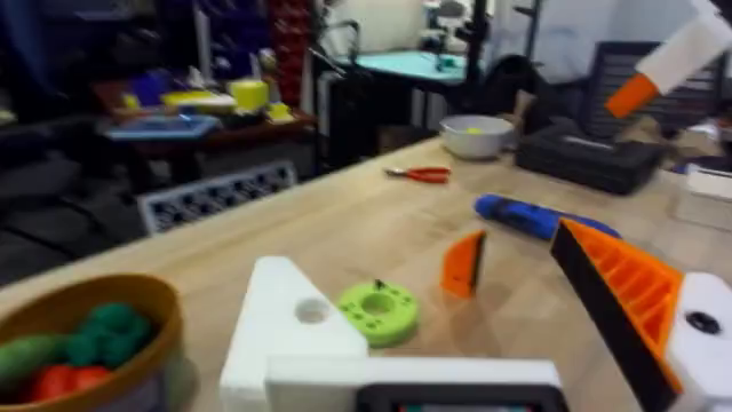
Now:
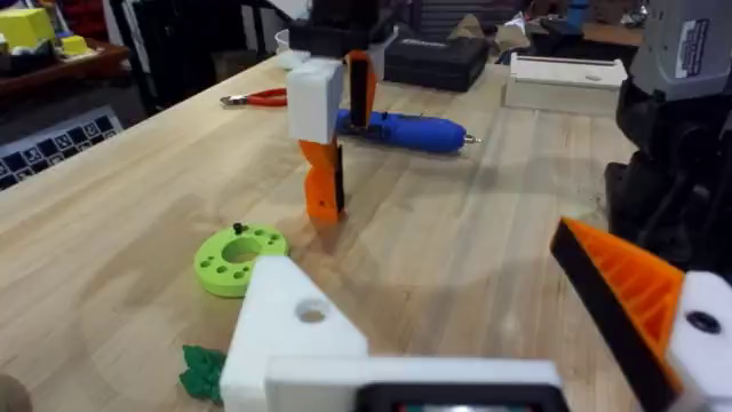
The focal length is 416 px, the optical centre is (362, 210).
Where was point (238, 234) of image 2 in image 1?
[377, 289]
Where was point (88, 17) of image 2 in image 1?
[290, 89]
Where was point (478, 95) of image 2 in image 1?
[642, 202]
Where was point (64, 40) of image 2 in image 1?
[273, 106]
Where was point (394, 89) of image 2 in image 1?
[546, 183]
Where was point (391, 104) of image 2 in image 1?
[542, 197]
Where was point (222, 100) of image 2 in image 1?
[385, 170]
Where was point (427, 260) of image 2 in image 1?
[554, 360]
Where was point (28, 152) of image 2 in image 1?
[225, 187]
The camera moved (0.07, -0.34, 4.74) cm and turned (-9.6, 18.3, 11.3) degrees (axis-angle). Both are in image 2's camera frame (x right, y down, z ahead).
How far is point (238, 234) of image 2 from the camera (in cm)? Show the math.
Match in image 1: (377, 289)
Lens distortion: small
With the camera's turn undone = (377, 289) rotated by (9.6, -18.3, -11.3) degrees = (251, 229)
Disparity in x = 251 - 238 = 13 px
Pixels from centre = 251 - 362 = -111 px
Depth = (focal length * move right - pixels from centre * move ahead) / disparity = (416 * 0.07 - (-111) * 4.74) / 13 = (29.12 - (-526.14)) / 13 = 555.26 / 13 = 42.7 cm
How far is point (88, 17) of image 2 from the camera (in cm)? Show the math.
Match in image 1: (290, 89)
Lens distortion: small
With the camera's turn undone = (290, 89) rotated by (9.6, -18.3, -11.3) degrees = (93, 22)
Disparity in x = 93 - 88 = 5 px, too small to triangulate
Depth by eye ~ 334.1 cm
